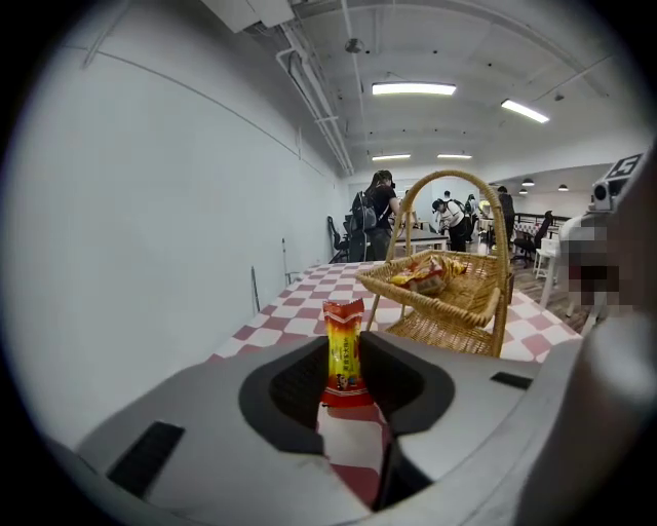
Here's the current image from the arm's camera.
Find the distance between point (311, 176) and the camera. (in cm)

Roughly 266.3 cm from the viewpoint.

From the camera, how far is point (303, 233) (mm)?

I'd say 2287 mm.

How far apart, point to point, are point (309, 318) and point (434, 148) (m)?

It's about 5.779 m.

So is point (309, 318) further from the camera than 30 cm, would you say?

yes

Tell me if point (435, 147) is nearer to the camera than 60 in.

no

